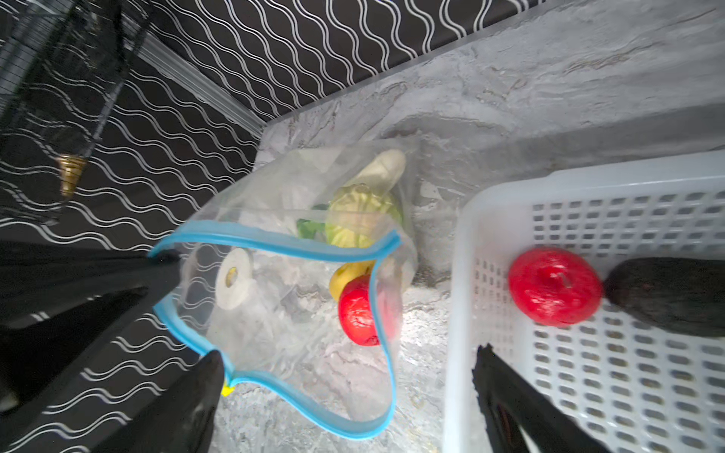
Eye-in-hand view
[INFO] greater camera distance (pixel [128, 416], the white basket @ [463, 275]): pixel [128, 416]
